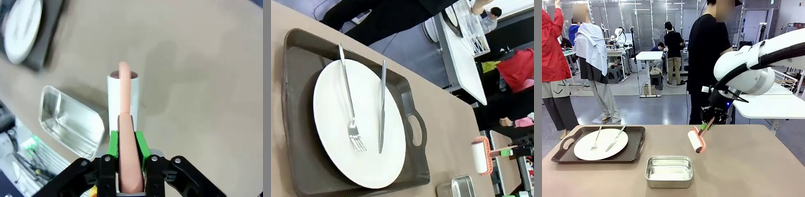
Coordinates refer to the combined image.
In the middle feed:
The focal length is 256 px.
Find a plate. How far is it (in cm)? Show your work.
Position in the image: (359, 125)
Opposite edges: (329, 64), (389, 184)
Apparent size = √((389 − 329)² + (184 − 64)²) = 134 px
Real size ≈ 25.1 cm
Depth = focal length × real size ÷ apparent size = 256 × 25.1 ÷ 134 = 48.0 cm
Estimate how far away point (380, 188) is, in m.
0.483
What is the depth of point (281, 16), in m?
0.370
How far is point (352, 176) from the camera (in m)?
0.408
